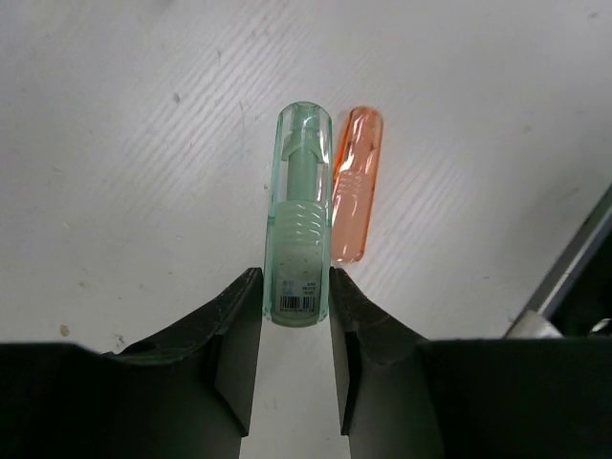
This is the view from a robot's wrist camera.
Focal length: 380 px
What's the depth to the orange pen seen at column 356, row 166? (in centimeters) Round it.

approximately 20 cm

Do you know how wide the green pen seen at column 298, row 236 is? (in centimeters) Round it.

approximately 2 cm

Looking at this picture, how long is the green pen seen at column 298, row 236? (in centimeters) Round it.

approximately 8 cm

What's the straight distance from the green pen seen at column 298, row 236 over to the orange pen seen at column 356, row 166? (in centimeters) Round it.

approximately 8 cm

